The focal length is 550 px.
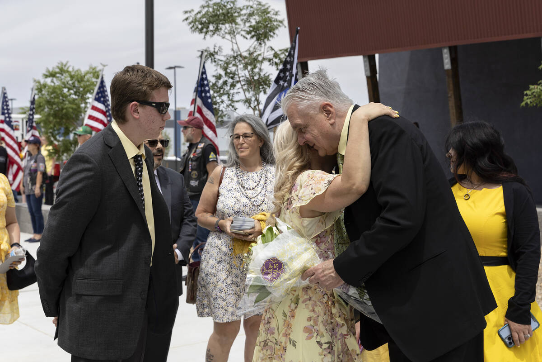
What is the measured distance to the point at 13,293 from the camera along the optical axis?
4484 mm

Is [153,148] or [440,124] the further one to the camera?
[440,124]

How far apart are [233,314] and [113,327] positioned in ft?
5.97

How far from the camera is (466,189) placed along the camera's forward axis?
3598 mm

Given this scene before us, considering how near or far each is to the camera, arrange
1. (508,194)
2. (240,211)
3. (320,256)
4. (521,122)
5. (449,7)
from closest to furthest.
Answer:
1. (320,256)
2. (508,194)
3. (240,211)
4. (449,7)
5. (521,122)

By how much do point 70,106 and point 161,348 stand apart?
85.7ft

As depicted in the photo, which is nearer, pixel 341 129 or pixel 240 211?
pixel 341 129

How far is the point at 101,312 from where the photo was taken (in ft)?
8.31

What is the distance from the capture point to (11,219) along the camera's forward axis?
459cm

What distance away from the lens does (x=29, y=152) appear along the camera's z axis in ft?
46.1

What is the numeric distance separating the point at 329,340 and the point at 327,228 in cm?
56

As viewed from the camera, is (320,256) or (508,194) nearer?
(320,256)

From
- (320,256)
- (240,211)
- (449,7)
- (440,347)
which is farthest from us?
(449,7)

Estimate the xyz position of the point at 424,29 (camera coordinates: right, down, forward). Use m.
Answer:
(3.88, -3.82, 13.86)

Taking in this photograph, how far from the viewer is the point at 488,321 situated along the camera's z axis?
3.33 meters

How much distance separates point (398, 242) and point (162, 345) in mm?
2225

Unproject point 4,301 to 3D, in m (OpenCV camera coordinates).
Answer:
(-2.15, 0.97, 4.43)

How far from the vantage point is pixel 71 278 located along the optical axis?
256 centimetres

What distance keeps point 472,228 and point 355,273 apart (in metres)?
1.45

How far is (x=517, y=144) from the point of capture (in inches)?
661

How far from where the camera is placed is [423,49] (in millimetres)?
18953

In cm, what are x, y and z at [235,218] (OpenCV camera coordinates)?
(-27, 29, 422)

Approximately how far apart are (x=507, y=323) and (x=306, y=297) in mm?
1348
